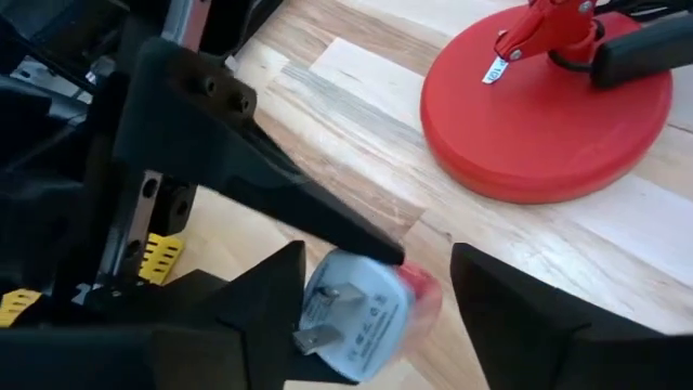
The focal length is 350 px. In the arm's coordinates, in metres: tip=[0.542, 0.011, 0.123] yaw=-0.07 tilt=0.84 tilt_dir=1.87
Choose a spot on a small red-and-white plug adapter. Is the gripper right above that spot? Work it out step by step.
Small red-and-white plug adapter: pixel (363, 310)
Where the gripper would land: (381, 256)
Offset right in the image ≈ -0.001 m
Offset up in the image ≈ -0.017 m
Image right, in the arm's axes = (cos(yaw), sin(yaw)) = (cos(-0.07), sin(-0.07)) = (0.998, -0.070)
Image up, in the arm's axes = (-sin(yaw), cos(yaw)) = (0.070, 0.998)
Move = offset right × image right + offset up × image up = -0.001 × (0.998, -0.070) + (-0.017) × (0.070, 0.998) = (-0.002, -0.017) m
New position = tip + move = (0.542, 0.011) + (-0.002, -0.017) = (0.540, -0.006) m
Distance to move = √((-0.002)² + (-0.017)²) = 0.017 m
Lined up (within 0.02 m)? 0.017 < 0.02, so yes
